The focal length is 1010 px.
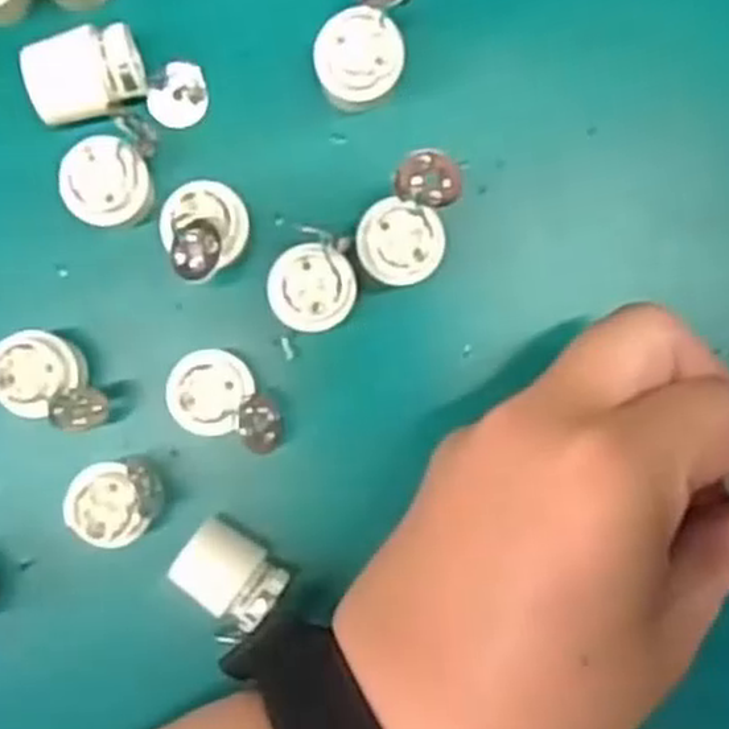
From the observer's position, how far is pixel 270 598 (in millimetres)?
252

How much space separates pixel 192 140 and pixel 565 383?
117mm

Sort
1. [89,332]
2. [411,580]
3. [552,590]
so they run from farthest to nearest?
[89,332]
[411,580]
[552,590]

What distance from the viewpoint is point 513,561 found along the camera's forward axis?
0.679ft

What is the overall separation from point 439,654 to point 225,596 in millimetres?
68

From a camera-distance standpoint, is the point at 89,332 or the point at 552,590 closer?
the point at 552,590

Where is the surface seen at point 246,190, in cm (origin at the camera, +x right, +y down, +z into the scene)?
(-3.2, -4.6, 27.2)

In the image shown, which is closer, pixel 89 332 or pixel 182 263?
pixel 182 263

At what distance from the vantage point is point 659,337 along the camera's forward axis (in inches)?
9.39

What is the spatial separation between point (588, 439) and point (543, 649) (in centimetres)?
4.3

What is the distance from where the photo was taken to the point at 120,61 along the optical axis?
25.1 cm

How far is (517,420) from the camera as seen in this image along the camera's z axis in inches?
8.69

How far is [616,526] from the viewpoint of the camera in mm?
203

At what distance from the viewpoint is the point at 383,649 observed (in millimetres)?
216

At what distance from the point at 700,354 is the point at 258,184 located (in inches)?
4.74

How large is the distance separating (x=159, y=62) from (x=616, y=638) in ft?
0.603

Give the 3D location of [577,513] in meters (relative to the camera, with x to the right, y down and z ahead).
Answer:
(0.042, 0.030, 0.203)

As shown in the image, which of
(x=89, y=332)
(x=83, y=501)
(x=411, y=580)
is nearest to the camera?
(x=411, y=580)

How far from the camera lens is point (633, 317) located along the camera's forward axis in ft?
0.789

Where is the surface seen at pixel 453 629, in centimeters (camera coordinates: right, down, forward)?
(1.9, 5.6, 20.9)

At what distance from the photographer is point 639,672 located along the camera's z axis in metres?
0.210

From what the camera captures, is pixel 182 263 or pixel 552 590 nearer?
pixel 552 590
